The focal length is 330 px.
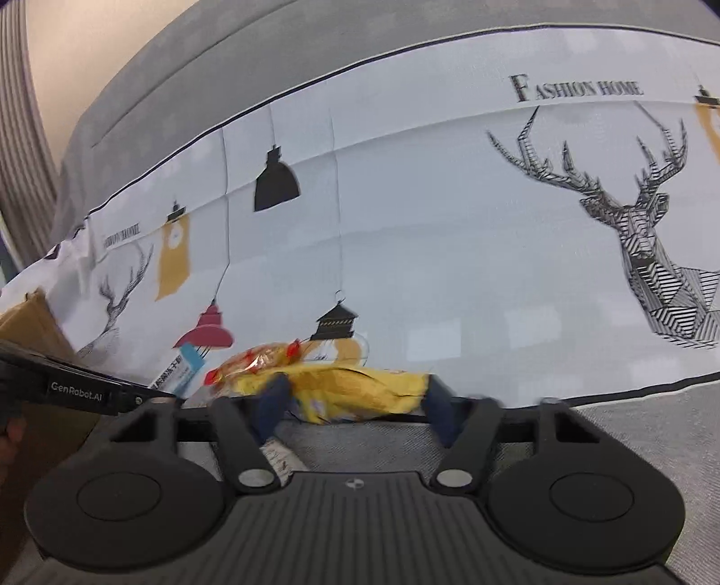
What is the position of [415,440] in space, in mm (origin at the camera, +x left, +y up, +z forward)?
(-26, -61, 139)

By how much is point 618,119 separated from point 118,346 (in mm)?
573

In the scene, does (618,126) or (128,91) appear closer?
(618,126)

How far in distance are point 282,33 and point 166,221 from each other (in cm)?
27.7

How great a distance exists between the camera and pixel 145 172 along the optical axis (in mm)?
392

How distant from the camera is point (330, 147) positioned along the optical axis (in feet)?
0.92

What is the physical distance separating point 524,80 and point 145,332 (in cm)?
46.5

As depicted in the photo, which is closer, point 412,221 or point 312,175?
point 412,221

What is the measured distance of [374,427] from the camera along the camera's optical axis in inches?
6.01

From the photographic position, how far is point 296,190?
0.29 meters

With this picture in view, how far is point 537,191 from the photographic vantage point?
0.21 meters

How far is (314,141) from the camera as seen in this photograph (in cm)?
28.6

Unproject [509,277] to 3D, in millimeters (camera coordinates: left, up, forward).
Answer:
(-98, 16, 201)

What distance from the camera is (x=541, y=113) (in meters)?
0.21

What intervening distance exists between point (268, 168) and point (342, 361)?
0.21m

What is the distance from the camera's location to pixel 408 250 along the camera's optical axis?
0.792 ft

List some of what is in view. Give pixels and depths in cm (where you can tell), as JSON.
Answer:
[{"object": "blue bar", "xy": [180, 369]}, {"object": "box", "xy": [32, 324]}, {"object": "yellow packet", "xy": [356, 392], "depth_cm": 14.2}]

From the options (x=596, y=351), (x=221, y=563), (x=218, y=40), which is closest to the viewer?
(x=221, y=563)
